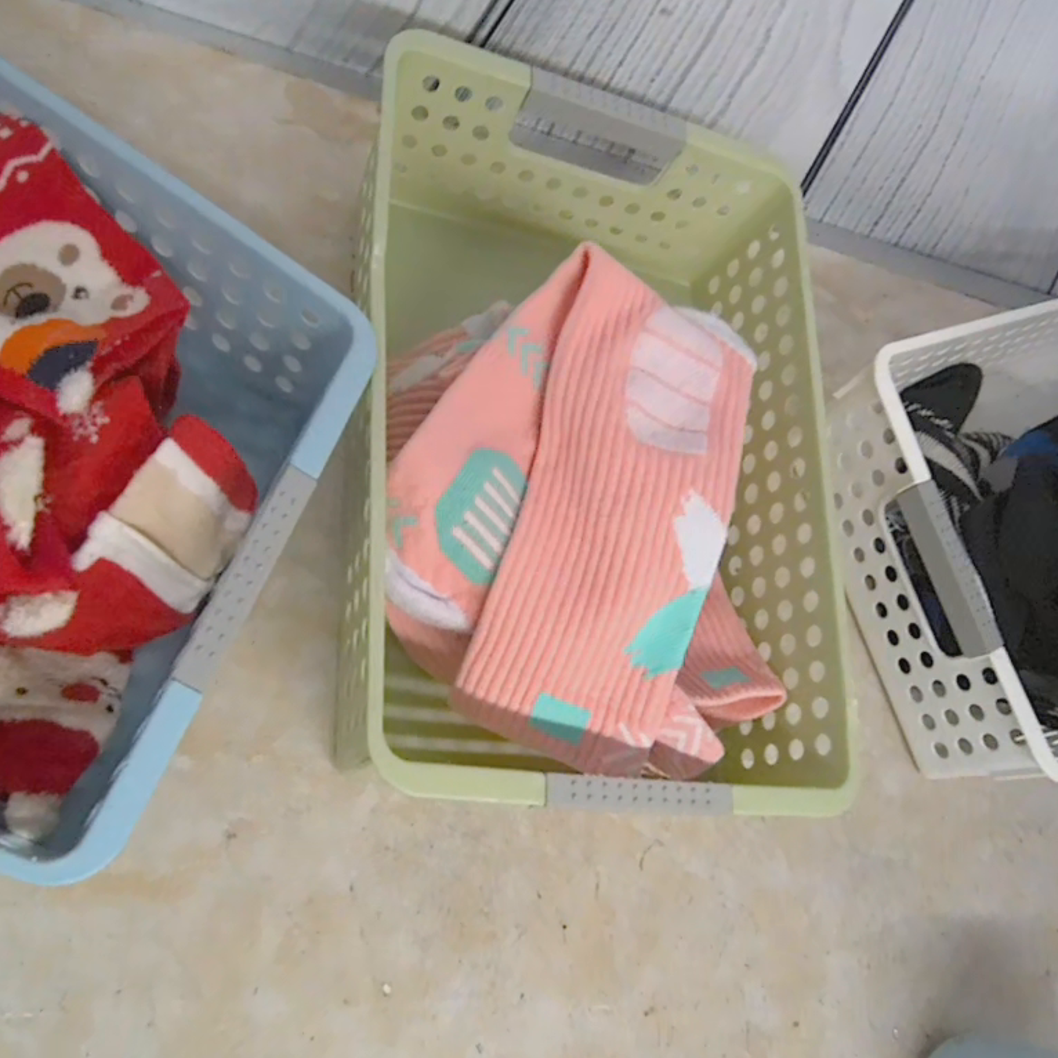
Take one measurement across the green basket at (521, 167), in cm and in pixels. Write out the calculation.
Real size ≈ 29.0 cm
Edge pixels: (594, 807), (622, 100)
Size in pixels = sqrt((622 - 594)^2 + (807 - 100)^2) = 708 px
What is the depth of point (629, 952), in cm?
40.7
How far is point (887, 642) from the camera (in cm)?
47.7
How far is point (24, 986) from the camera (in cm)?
31.7
